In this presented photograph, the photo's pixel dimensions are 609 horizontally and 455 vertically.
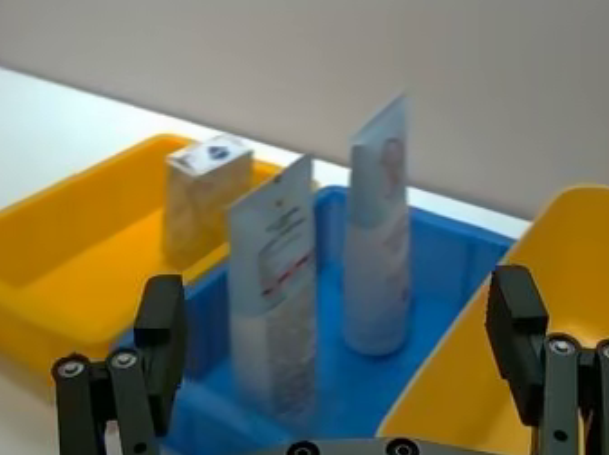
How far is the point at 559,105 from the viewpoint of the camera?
59.7 centimetres

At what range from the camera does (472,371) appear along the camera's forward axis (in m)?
0.390

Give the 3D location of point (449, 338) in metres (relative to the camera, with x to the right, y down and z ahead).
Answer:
(0.070, 0.054, 0.344)

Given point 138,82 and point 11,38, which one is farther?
point 11,38

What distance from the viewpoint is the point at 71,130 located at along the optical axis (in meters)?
0.821

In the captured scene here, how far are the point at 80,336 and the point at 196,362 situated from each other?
8.2 centimetres

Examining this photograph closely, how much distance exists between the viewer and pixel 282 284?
0.360 m

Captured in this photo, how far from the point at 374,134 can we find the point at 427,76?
271 millimetres

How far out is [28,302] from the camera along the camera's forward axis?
43.7 centimetres

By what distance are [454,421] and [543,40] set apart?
34.3 cm

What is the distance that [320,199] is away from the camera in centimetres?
55.2

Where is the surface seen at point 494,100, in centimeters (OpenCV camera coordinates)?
(16.9, -11.3, 62.7)

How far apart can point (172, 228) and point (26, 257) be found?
113 mm

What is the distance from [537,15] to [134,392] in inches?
20.44

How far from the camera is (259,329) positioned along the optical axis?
0.361 metres

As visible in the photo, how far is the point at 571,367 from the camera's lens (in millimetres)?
151

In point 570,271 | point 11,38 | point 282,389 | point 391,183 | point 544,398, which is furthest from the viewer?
point 11,38

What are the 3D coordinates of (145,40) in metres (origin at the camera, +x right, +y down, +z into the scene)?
(-0.187, -0.220, 0.831)

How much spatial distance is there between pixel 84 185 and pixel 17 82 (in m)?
0.456

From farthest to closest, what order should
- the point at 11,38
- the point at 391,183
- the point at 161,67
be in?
1. the point at 11,38
2. the point at 161,67
3. the point at 391,183

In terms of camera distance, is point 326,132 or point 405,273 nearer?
point 405,273

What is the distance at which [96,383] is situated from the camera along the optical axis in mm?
153

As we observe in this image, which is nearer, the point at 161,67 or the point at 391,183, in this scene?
the point at 391,183
